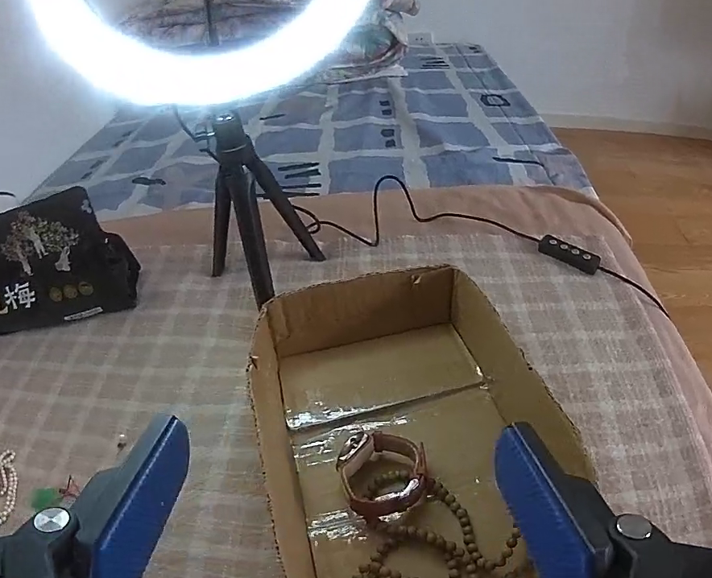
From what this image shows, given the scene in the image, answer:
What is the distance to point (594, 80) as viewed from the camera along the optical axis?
4.934ft

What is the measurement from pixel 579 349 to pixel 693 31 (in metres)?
1.699

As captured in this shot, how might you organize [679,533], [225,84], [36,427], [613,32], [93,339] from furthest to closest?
1. [613,32]
2. [93,339]
3. [36,427]
4. [225,84]
5. [679,533]

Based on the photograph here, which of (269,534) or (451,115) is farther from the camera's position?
(451,115)

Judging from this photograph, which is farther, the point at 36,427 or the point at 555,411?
the point at 36,427

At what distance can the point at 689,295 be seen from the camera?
908 millimetres

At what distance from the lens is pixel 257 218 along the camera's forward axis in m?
0.415

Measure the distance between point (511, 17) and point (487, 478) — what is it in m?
1.557

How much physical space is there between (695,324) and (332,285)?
33.35 inches

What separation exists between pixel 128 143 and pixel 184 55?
2.412 ft

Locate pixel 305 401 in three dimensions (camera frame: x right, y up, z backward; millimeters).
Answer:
(-38, -86, -370)

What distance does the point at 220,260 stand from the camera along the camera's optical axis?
0.515 m

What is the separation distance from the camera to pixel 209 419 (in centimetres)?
37.0

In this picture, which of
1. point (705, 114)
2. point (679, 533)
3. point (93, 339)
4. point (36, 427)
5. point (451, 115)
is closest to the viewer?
point (679, 533)

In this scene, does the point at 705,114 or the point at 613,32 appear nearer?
the point at 613,32

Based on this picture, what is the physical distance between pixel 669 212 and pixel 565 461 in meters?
1.212

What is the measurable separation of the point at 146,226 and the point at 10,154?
0.448 m

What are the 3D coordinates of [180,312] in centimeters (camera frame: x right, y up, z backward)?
(-17.5, -2.4, -47.5)

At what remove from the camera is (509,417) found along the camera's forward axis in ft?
1.108

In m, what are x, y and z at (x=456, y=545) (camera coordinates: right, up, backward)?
(0.062, -0.156, -0.270)

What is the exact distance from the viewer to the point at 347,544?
0.914 feet

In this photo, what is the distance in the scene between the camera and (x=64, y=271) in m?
0.441

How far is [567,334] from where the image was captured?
1.338 ft
